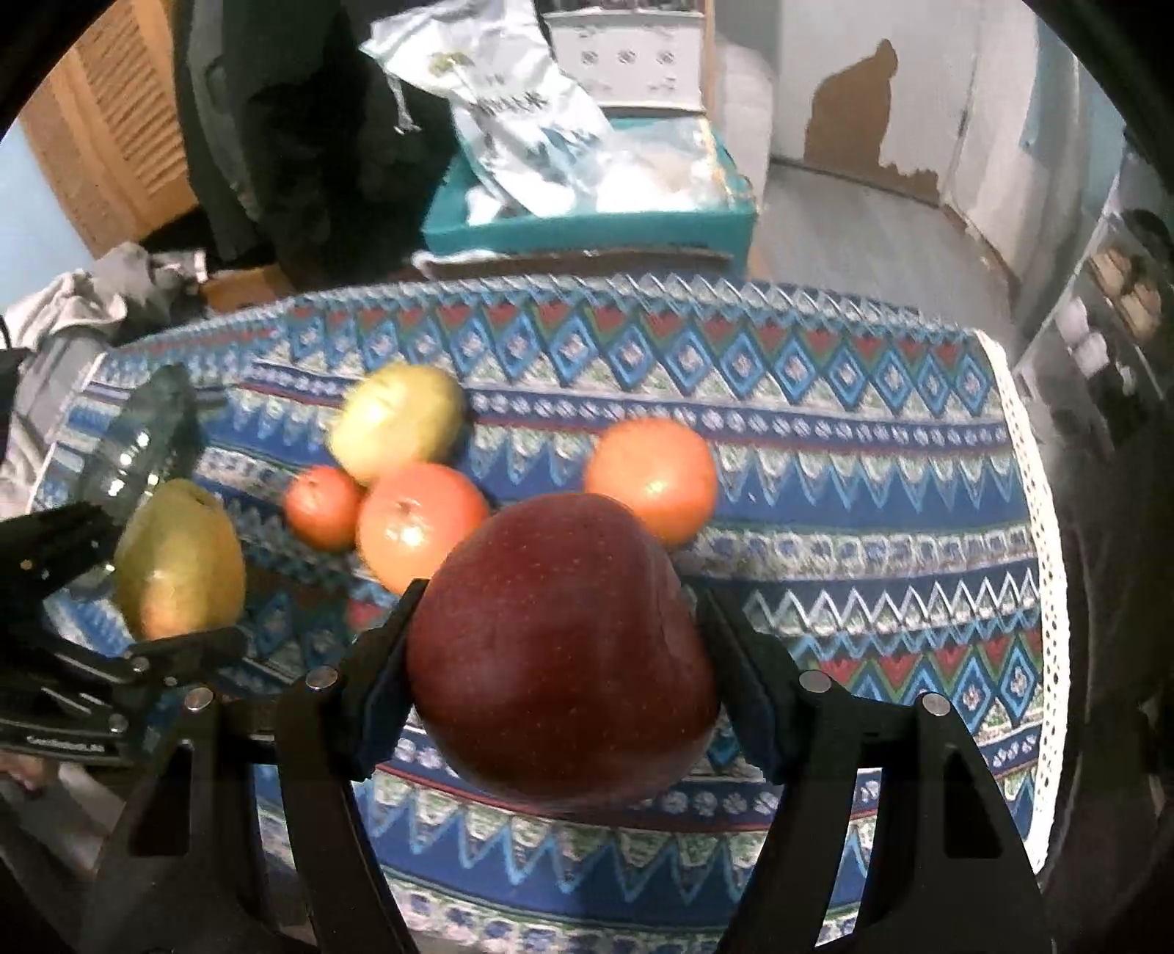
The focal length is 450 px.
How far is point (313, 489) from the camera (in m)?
0.21
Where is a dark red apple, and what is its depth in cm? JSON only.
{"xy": [560, 674], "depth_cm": 7.1}
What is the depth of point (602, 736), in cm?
7.0
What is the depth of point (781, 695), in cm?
6.7
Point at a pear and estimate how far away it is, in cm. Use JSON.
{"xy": [405, 412], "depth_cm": 21.9}
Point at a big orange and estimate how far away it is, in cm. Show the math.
Pixel: (654, 465)
Endpoints: (603, 435), (713, 512)
Size in pixels = sqrt((713 - 603)^2 + (512 - 435)^2) = 134 px
True size: about 6.2 cm
Distance from the camera = focal length * true size / size in pixels = 450 * 6.2 / 134 = 20.8 cm
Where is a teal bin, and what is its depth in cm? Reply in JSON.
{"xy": [719, 230], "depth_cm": 39.6}
